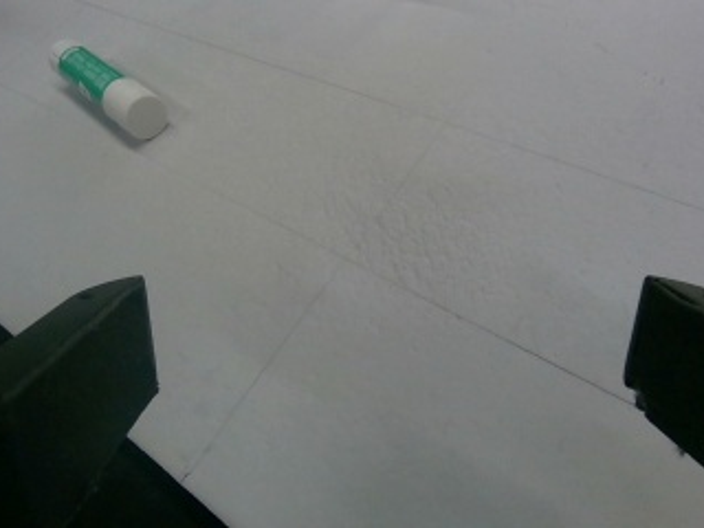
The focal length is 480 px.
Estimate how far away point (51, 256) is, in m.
0.239
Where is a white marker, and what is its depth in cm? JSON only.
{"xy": [133, 106], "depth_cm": 25.3}
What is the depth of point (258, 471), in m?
0.173
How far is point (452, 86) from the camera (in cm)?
25.7
